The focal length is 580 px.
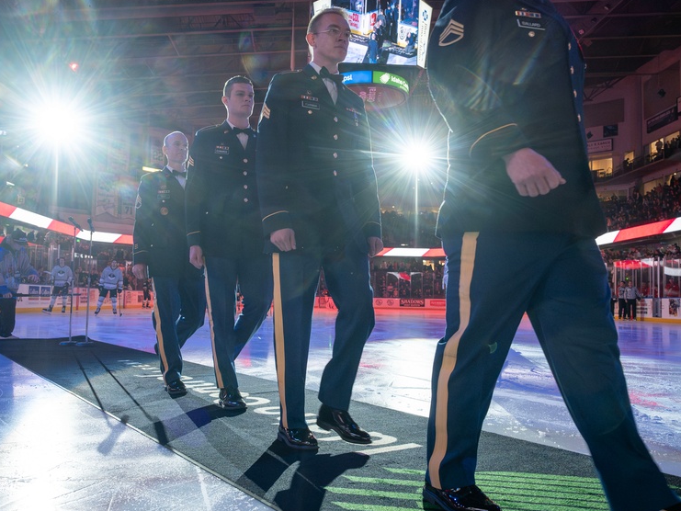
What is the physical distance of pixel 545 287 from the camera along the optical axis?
156cm

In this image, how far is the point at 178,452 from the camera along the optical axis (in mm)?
2166

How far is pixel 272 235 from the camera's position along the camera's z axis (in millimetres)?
2336

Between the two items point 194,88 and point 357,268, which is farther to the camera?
point 194,88

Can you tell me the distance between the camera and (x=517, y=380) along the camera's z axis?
4.36 metres

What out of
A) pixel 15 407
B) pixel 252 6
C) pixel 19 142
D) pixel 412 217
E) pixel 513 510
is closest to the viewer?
pixel 513 510

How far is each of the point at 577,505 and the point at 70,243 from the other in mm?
21918

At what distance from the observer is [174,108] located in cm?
2815

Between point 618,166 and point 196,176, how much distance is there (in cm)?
3185

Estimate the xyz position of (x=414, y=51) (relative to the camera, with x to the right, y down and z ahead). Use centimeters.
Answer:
(196, -542, 1553)

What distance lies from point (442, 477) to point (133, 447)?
127cm

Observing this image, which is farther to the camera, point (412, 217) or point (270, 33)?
point (412, 217)

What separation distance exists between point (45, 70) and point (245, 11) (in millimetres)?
8350

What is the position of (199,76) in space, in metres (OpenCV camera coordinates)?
(-6.04, -7.68, 24.90)

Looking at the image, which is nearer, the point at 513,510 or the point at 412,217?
the point at 513,510

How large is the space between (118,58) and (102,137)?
232 inches

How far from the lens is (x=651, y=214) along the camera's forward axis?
2568 centimetres

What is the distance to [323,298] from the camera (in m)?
24.3

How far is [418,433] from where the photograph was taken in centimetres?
255

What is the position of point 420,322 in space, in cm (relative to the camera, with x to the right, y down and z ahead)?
(189, 158, 1395)

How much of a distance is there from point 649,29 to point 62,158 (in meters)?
25.2

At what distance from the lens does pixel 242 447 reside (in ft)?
7.50

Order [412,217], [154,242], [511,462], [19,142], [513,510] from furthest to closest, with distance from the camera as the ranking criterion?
[412,217], [19,142], [154,242], [511,462], [513,510]
